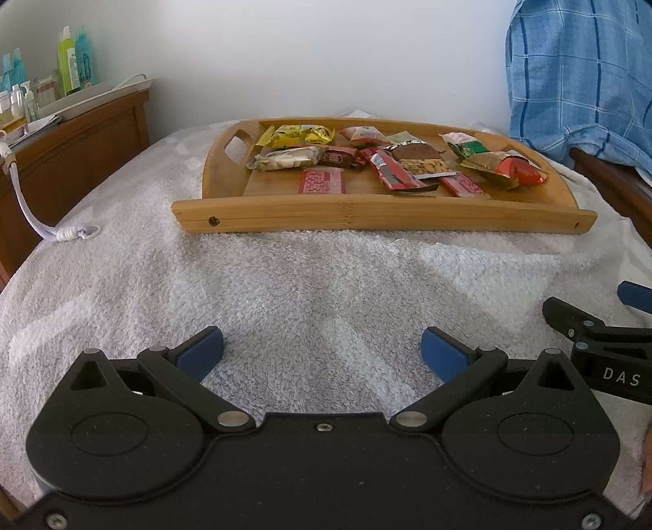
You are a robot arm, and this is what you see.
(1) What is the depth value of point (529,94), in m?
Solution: 0.459m
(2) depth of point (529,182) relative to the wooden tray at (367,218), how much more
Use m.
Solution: 0.055m
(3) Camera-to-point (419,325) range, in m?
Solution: 0.156m
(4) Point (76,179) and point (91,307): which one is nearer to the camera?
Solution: point (91,307)
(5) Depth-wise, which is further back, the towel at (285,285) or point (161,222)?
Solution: point (161,222)
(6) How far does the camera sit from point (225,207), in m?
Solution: 0.190m
